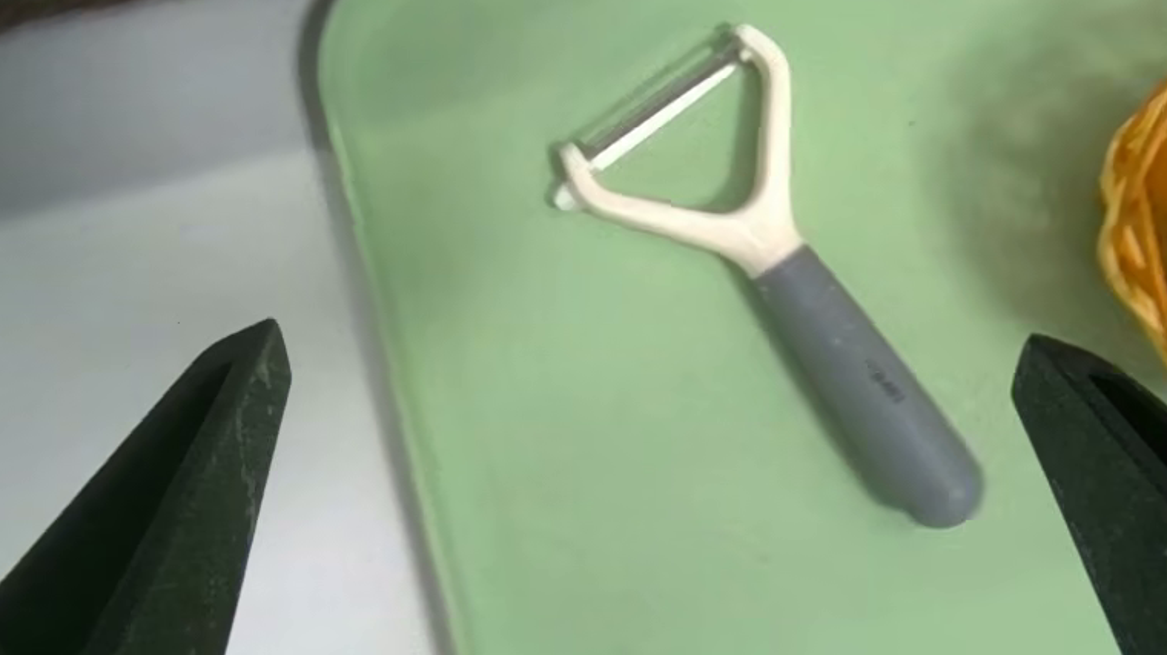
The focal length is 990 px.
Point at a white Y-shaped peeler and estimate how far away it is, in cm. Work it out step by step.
Pixel: (917, 459)
Endpoints: (651, 101), (946, 526)
Size in the image = √((946 - 651)² + (526 - 101)²) = 517 px
Actual size ≈ 13.8 cm
Distance from the camera = focal length · actual size / size in the image = 990 · 13.8 / 517 = 26.4 cm
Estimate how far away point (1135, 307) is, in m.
0.24
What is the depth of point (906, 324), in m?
0.28
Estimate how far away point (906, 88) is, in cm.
27.3
